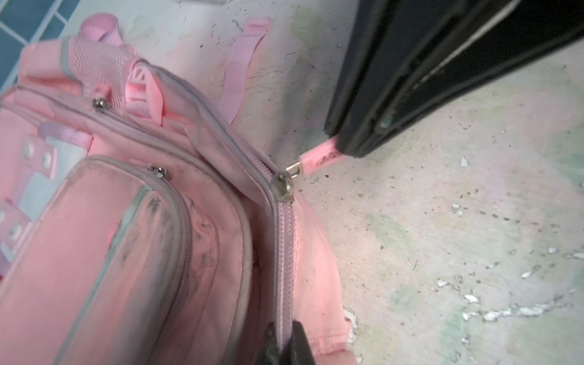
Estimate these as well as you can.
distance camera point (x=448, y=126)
Approximately 0.173 m.
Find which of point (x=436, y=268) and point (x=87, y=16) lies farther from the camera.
Point (x=87, y=16) lies farther out.
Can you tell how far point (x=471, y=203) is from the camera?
Roughly 0.154 m.
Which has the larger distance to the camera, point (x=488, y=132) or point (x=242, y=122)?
I'd go with point (x=242, y=122).
